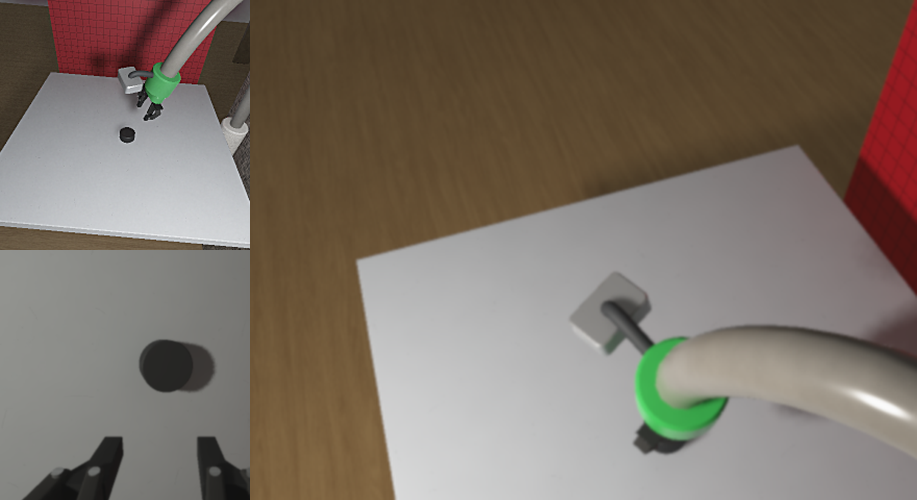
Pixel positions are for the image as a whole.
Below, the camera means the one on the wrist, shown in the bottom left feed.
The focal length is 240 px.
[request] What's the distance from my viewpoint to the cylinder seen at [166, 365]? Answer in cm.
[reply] 22.1 cm or so.
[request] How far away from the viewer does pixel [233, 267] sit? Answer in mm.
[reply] Looks like 231 mm.
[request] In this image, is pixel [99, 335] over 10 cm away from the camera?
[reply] yes
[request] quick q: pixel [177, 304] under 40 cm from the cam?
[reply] yes
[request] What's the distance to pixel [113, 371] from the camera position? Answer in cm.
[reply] It's roughly 24.6 cm from the lens.
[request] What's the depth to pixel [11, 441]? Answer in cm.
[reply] Roughly 25.4 cm from the viewpoint.
